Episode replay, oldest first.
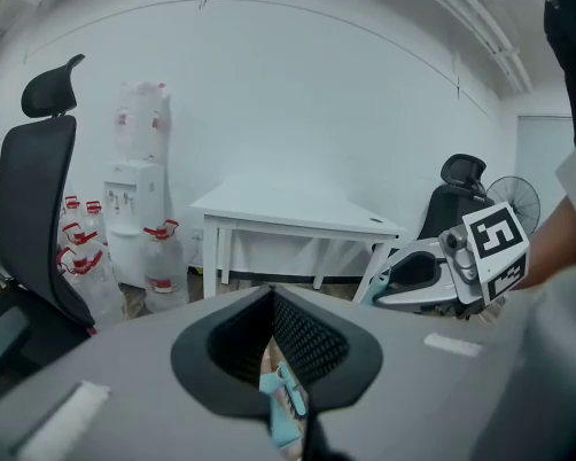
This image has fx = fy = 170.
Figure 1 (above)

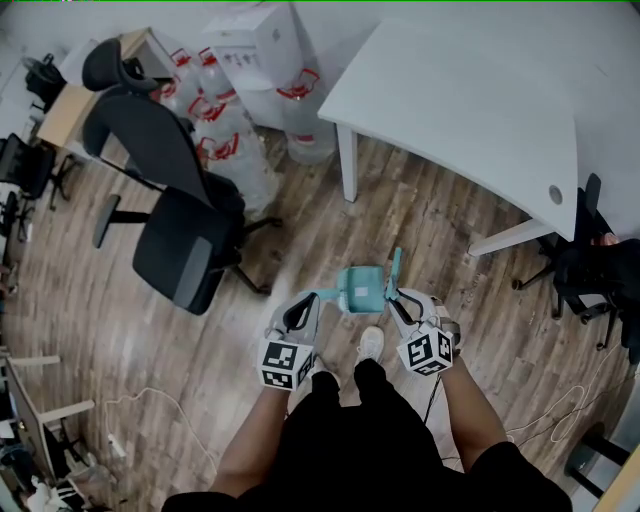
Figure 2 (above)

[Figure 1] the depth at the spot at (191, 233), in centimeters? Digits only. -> 114.4
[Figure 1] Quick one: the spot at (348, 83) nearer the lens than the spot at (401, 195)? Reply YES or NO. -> YES
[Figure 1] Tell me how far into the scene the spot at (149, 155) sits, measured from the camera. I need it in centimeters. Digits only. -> 77.9
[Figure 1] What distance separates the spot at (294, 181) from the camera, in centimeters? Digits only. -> 111.9
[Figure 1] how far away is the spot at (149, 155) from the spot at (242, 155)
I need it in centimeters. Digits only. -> 58.5
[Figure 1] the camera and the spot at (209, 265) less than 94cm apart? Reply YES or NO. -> YES
